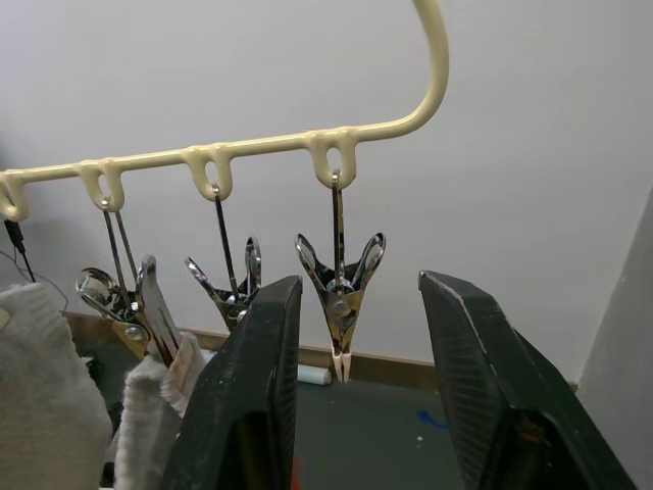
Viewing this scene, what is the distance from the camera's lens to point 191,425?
2.38 inches

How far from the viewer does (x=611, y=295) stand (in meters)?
0.780

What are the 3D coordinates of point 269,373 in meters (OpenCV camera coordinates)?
(-0.009, 0.021, 0.065)

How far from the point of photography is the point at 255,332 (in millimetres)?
73

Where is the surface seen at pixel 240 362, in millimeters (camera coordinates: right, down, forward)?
(-15, 20, 67)

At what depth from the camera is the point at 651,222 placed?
669mm

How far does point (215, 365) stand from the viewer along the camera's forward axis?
6.9cm

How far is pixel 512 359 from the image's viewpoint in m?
0.066

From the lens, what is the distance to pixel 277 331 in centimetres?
7.3

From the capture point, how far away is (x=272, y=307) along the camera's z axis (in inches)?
3.14

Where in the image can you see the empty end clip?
(339, 282)
